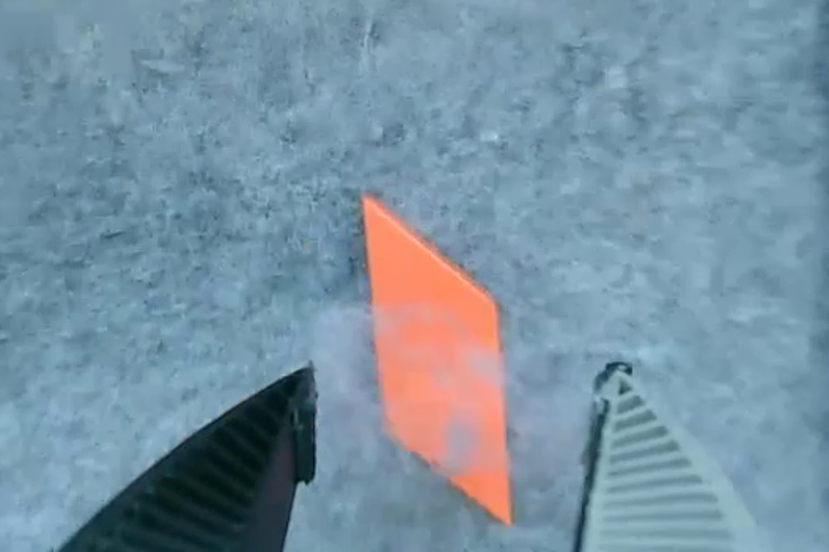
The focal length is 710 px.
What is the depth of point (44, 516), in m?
0.17
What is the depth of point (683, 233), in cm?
14.2
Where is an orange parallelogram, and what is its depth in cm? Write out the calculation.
Location: (439, 357)
Edges: (378, 365), (503, 353)
Size in the image = √((503 - 378)² + (365 - 353)²) = 126 px
Actual size ≈ 2.7 cm
Distance from the camera = focal length · actual size / size in the image = 710 · 2.7 / 126 = 15.2 cm
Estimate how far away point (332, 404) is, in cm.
15.7
